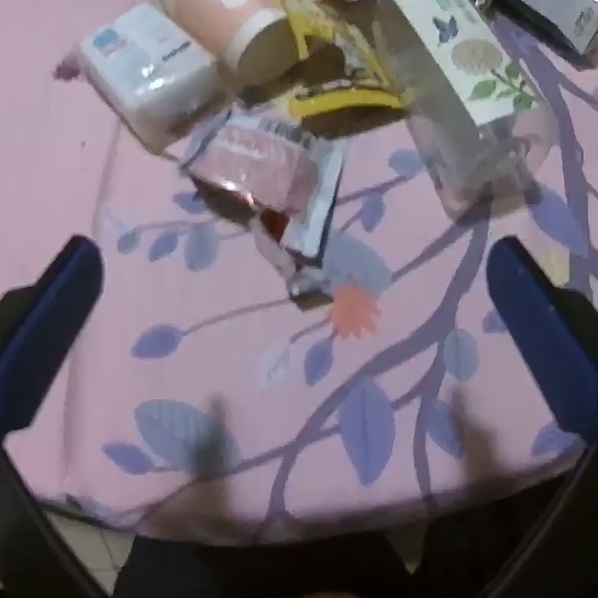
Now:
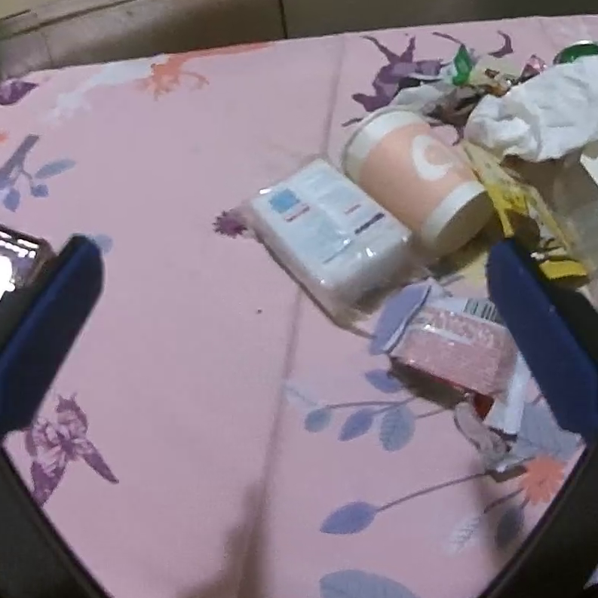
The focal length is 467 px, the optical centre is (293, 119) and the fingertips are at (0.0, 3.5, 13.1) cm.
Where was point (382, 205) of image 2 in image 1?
[192, 35]
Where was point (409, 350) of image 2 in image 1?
[205, 165]
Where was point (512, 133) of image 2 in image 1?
out of view
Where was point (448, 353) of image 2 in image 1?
[240, 167]
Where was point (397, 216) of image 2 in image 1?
[204, 44]
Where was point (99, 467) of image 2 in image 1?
out of view
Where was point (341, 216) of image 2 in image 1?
[153, 47]
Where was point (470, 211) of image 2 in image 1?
[273, 37]
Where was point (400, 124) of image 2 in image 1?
out of view
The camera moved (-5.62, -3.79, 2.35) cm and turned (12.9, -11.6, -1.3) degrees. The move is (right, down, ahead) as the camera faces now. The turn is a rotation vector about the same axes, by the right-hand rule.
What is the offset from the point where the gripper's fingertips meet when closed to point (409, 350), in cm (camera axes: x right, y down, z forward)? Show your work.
Match in image 1: (205, 165)
Lens distortion: too large to triangulate
Depth ≈ 20.1 cm
Right of the camera ≈ 5.7 cm
Down from the camera ≈ 11.2 cm
Offset = (right, down, depth) − fingertips = (5.7, 11.2, 20.1) − (0.0, 3.5, 13.1) = (5.7, 7.7, 7.0) cm
Would closing now pinch that exact spot? no
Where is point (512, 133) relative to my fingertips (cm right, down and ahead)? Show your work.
Match in image 1: out of view, so can't triangulate
Depth ≈ 29.0 cm
Right of the camera ≈ 14.8 cm
Down from the camera ≈ 0.9 cm
Offset = (right, down, depth) − fingertips = (14.8, 0.9, 29.0) − (0.0, 3.5, 13.1) = (14.8, -2.6, 15.9) cm
Would closing now pinch that exact spot? no
